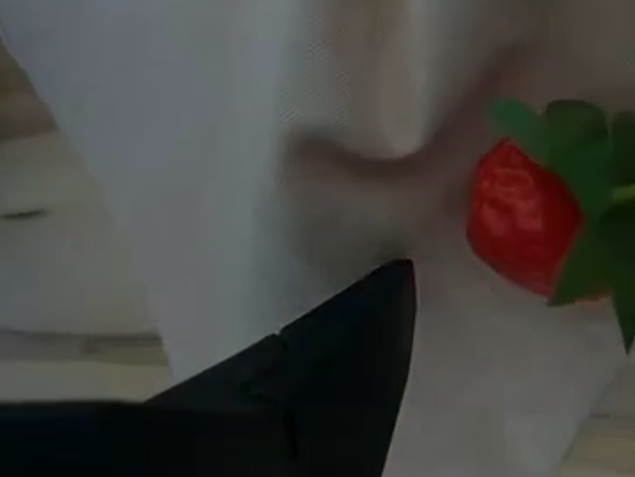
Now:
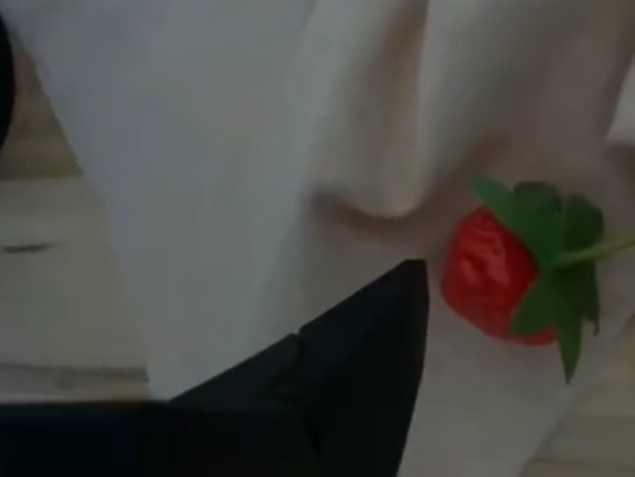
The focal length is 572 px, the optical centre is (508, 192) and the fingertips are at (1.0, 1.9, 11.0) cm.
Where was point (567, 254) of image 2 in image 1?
[618, 190]
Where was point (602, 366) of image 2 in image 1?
out of view
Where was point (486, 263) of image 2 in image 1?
[515, 209]
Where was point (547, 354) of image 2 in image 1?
[599, 310]
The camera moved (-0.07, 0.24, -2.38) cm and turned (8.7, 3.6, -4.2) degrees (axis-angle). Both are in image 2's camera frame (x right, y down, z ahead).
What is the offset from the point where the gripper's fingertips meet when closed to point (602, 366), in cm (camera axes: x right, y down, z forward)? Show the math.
Same point in image 1: out of view, so can't triangulate
Depth by eye ≈ 12.7 cm
Right of the camera = (x - centre x) × depth / focal length = (602 - 508) × 12.7 / 572 = 2.1 cm
Down from the camera = (y - centre y) × depth / focal length = (366 - 192) × 12.7 / 572 = 3.9 cm
Offset = (right, down, depth) - fingertips = (2.1, 3.9, 12.7) - (1.0, 1.9, 11.0) = (1.1, 2.0, 1.7) cm
Between the fingers? no
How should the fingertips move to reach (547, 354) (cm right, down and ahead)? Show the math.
Same point in image 1: (599, 310)
Lens distortion: small
Corrected for the turn = (599, 310) rotated by (-8.7, -3.6, 4.2) degrees = (553, 408)
Parallax in y = 408 - 354 = 54 px
Pixels from centre = 408 - 192 = 216 px
Depth = (focal length × move down - pixels from centre × move ahead) / parallax = (572 × 0.24 - 216 × (-2.38)) / 54 = (137.28 - (-514.08)) / 54 = 651.36 / 54 = 12.1 cm
Right of the camera = (x - centre x) × depth / focal length = (547 - 508) × 12.1 / 572 = 0.8 cm
Down from the camera = (y - centre y) × depth / focal length = (354 - 192) × 12.1 / 572 = 3.4 cm
Offset = (right, down, depth) - fingertips = (0.8, 3.4, 12.1) - (1.0, 1.9, 11.0) = (-0.2, 1.5, 1.1) cm
Between the fingers? no
